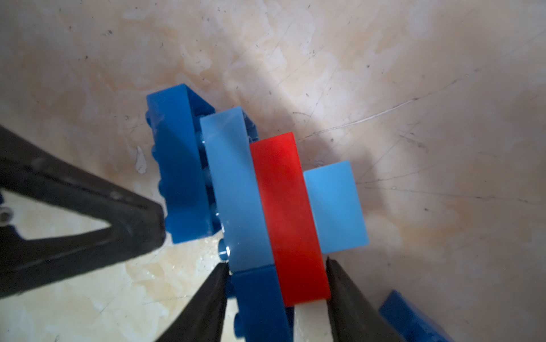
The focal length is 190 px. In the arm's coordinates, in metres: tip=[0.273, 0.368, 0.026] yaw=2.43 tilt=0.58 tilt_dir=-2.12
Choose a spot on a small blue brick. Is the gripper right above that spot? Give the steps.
Small blue brick: at (262, 317)
Spot straight below the gripper: (275, 277)
Offset right in the image ≈ -0.003 m
Offset up in the image ≈ -0.006 m
Image right, in the arm's axes = (cos(yaw), sin(yaw)) = (cos(2.43), sin(2.43)) = (-0.757, 0.653)
Image up, in the arm's axes = (-sin(yaw), cos(yaw)) = (-0.653, -0.757)
Move = offset right × image right + offset up × image up = -0.003 × (-0.757, 0.653) + (-0.006) × (-0.653, -0.757) = (0.006, 0.003) m
New position = tip + move = (0.273, 0.368) + (0.006, 0.003) = (0.279, 0.371) m
Length of the move = √(0.006² + 0.003²) = 0.007 m
Lined up (within 0.02 m)? 0.007 < 0.02, so yes
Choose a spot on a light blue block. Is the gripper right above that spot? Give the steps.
Light blue block: at (338, 216)
Spot straight below the gripper: (275, 277)
Offset right in the image ≈ 0.028 m
Offset up in the image ≈ 0.031 m
Image right, in the arm's axes = (cos(yaw), sin(yaw)) = (cos(2.43), sin(2.43)) = (-0.757, 0.653)
Image up, in the arm's axes = (-sin(yaw), cos(yaw)) = (-0.653, -0.757)
Move = offset right × image right + offset up × image up = 0.028 × (-0.757, 0.653) + 0.031 × (-0.653, -0.757) = (-0.041, -0.005) m
New position = tip + move = (0.273, 0.368) + (-0.041, -0.005) = (0.232, 0.363) m
Length of the move = √((-0.041)² + (-0.005)²) = 0.041 m
Lined up (within 0.02 m)? 0.041 ≥ 0.02, so no
